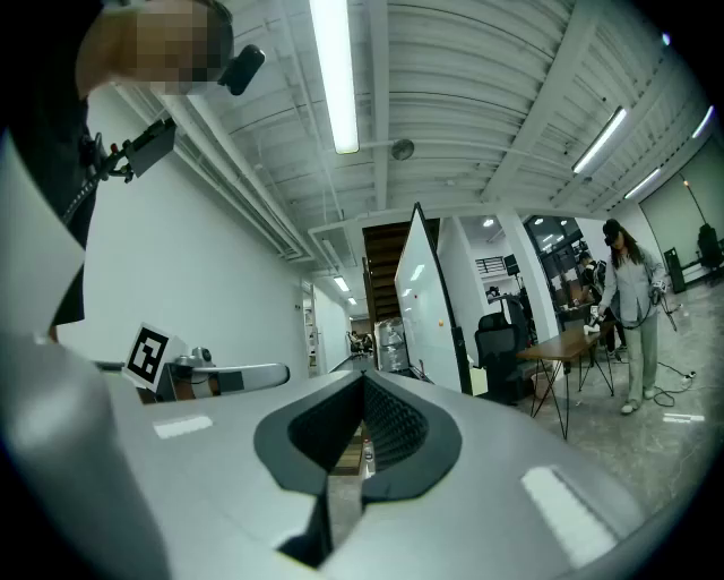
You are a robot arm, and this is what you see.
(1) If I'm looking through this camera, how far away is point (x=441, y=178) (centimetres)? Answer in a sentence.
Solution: The distance from the camera to point (x=441, y=178) is 186.6 cm.
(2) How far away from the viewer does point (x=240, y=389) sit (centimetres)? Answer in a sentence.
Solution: The camera sees point (x=240, y=389) at a depth of 14.5 cm.
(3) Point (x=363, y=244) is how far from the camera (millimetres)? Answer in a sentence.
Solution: Looking through the camera, point (x=363, y=244) is about 2843 mm away.
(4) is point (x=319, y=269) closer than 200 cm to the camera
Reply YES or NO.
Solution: NO
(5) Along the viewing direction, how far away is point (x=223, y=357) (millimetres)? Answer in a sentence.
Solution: The depth of point (x=223, y=357) is 1228 mm.
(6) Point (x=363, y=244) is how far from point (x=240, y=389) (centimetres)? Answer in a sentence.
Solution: From point (x=240, y=389) to point (x=363, y=244) it is 283.3 cm.
